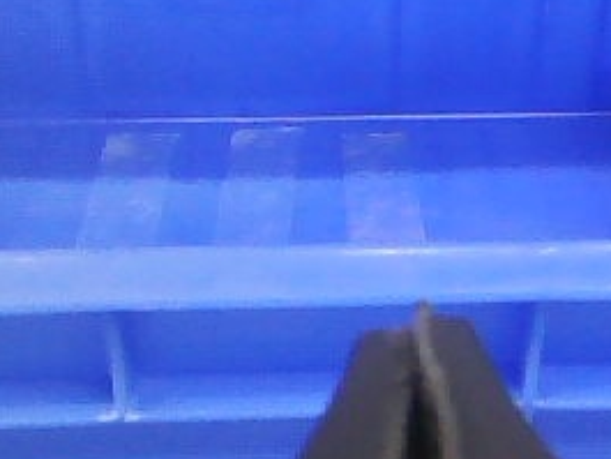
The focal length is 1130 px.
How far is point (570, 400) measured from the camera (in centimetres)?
19.9

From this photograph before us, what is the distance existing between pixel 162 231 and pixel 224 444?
0.263m

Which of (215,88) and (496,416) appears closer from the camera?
(496,416)

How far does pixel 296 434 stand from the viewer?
0.209 meters

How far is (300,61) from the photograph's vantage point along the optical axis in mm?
507

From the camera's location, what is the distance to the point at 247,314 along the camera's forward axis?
0.193 metres

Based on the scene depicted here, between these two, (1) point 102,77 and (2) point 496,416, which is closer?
(2) point 496,416

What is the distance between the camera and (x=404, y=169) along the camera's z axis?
1.622 feet

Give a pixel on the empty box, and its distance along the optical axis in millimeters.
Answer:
(353,280), 188 millimeters

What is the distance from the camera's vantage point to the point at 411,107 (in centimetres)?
52.2

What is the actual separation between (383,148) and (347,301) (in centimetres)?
32.4

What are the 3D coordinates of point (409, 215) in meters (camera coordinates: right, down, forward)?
(0.043, -0.006, 0.471)

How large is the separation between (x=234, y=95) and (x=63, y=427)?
0.326 m

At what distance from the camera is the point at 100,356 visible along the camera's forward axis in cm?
19.7

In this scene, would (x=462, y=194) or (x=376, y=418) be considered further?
(x=462, y=194)

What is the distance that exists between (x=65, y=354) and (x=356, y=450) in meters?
0.114

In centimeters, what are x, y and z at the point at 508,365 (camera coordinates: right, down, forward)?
(3.5, 2.3, 19.7)

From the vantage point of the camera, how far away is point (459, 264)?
0.620 feet
